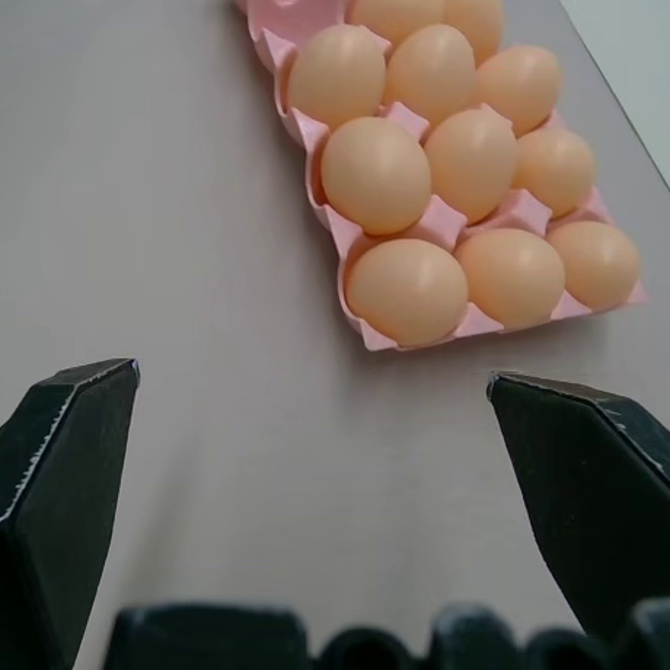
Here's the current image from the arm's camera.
Let me know the depth of the seated eggs.
A) 88 cm
B) 21 cm
C) 43 cm
Answer:
B
Let's figure out how wide the seated eggs is.
A) 11 cm
B) 3 cm
C) 7 cm
D) 5 cm
Answer:
D
